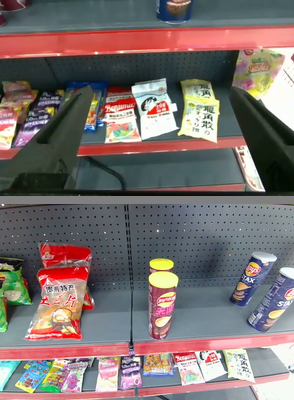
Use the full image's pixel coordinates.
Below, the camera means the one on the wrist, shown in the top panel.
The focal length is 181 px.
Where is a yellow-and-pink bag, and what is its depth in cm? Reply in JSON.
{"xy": [256, 68], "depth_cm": 69.5}
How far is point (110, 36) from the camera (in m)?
0.316
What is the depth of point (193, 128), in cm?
64.0
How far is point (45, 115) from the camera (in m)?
0.703
